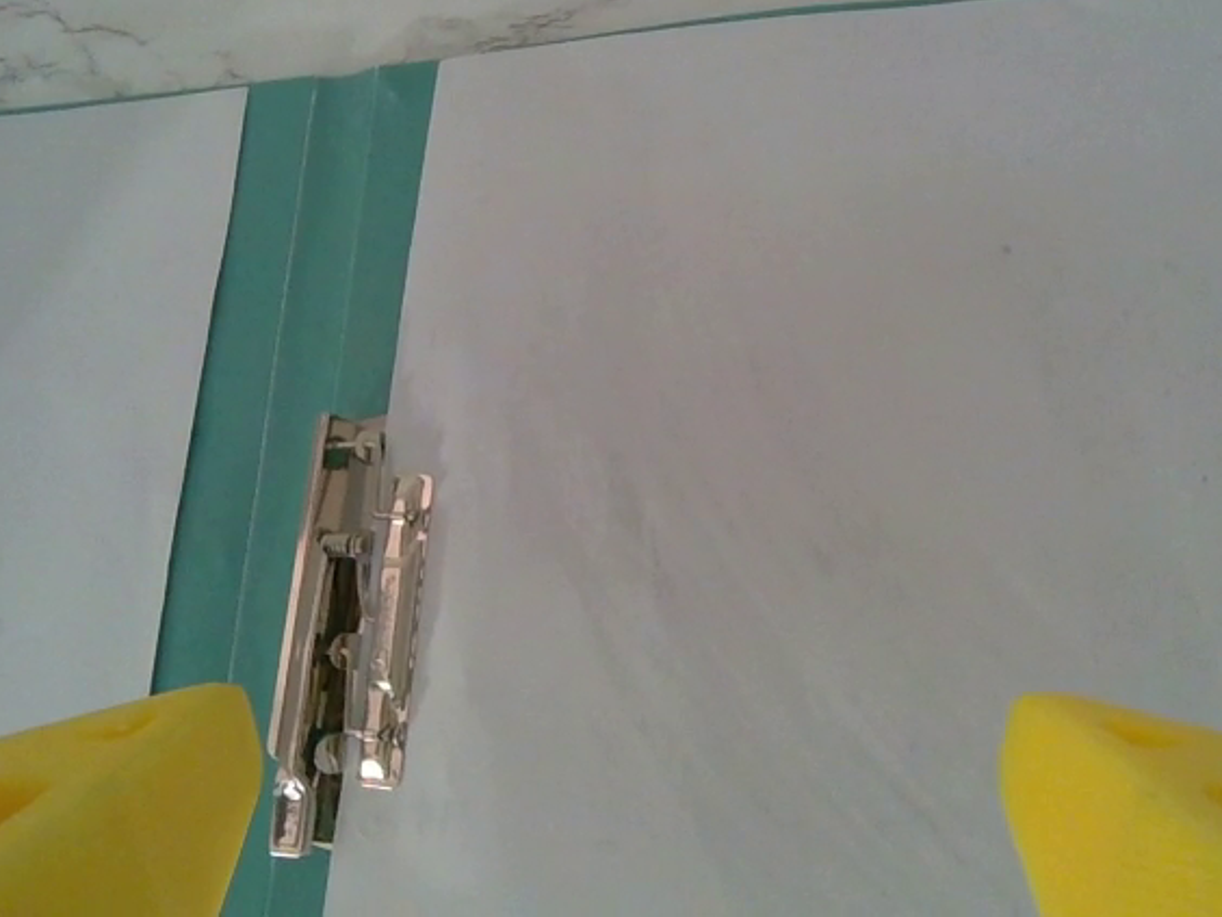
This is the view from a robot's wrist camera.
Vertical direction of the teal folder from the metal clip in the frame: up
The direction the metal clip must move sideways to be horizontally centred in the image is right.
